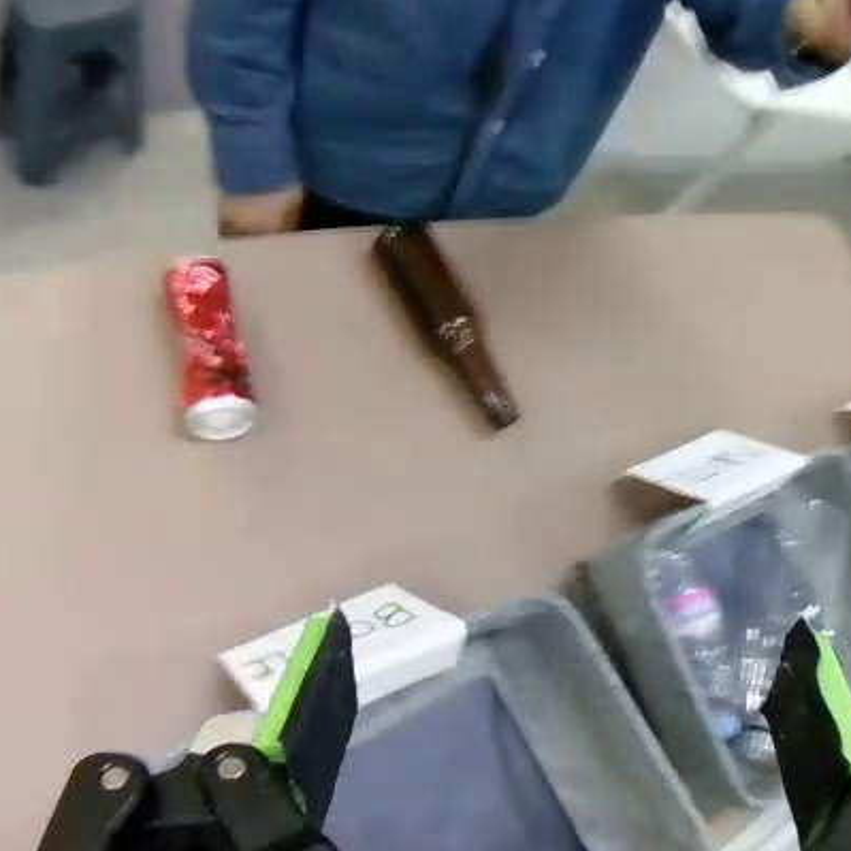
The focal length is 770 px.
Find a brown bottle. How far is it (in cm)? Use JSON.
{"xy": [434, 297], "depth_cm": 54.3}
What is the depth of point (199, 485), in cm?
45.7
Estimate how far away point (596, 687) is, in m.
0.461
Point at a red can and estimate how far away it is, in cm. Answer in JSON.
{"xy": [216, 393], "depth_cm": 44.7}
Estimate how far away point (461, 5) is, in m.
0.511
